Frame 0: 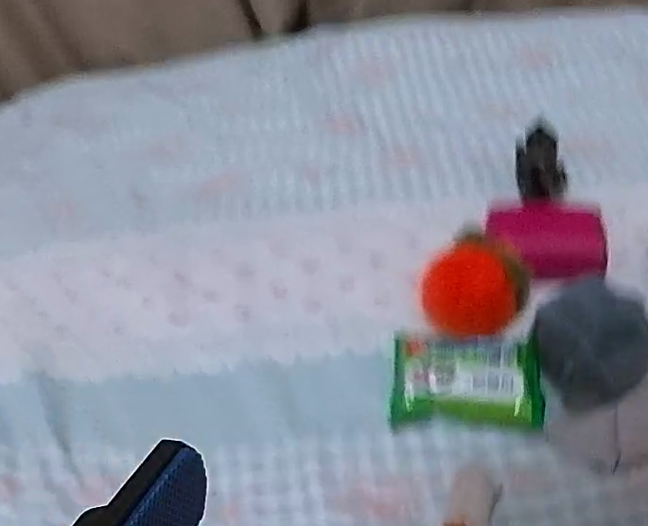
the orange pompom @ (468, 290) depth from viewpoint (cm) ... 44
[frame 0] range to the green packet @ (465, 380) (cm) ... 41
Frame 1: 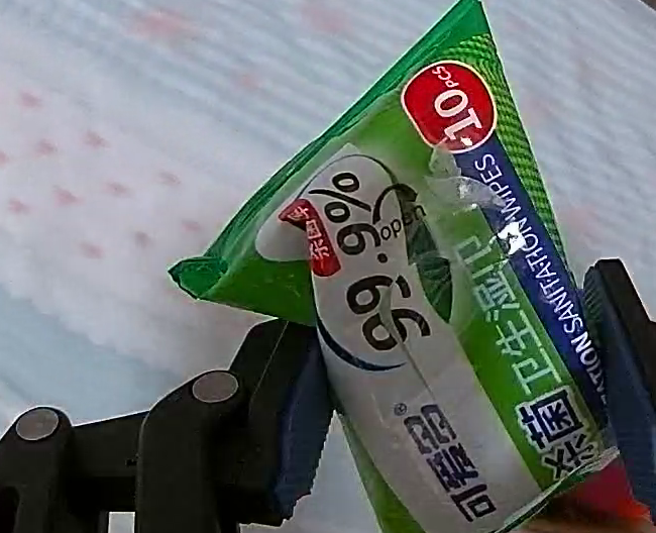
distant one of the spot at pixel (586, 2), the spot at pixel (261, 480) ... spot at pixel (586, 2)
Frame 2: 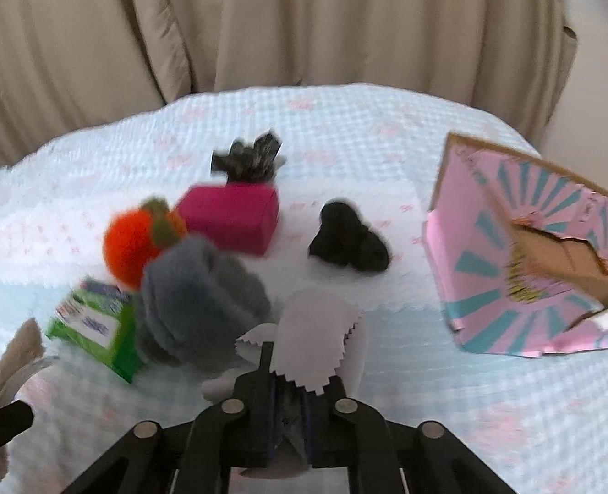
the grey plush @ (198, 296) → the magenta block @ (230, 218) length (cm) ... 10
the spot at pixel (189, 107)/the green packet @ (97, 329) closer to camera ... green packet @ (97, 329)
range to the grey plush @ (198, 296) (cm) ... 15
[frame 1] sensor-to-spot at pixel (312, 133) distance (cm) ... 50
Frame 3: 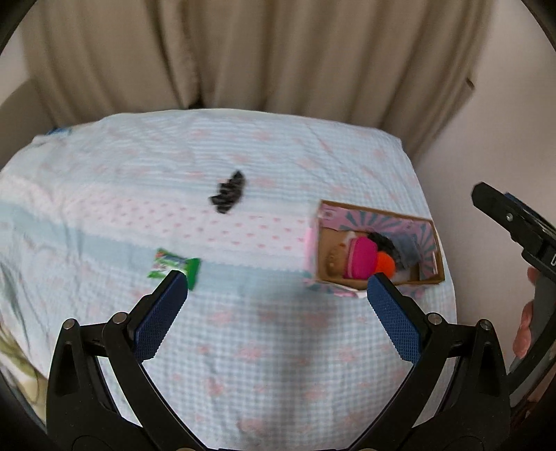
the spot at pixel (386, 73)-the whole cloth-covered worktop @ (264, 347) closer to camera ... whole cloth-covered worktop @ (264, 347)
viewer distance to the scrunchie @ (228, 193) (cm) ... 53
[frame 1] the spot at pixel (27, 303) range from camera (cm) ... 39
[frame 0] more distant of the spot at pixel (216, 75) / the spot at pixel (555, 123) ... spot at pixel (216, 75)
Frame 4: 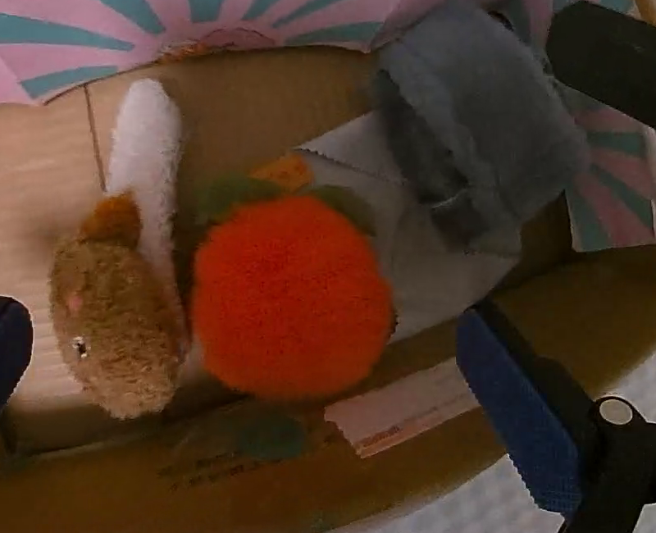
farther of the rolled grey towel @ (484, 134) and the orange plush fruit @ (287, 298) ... rolled grey towel
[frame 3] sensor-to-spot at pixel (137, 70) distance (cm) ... 52
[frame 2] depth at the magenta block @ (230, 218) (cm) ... 23
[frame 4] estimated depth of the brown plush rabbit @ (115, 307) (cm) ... 15
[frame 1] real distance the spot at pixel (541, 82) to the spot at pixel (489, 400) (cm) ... 55
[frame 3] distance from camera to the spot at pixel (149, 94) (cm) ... 62
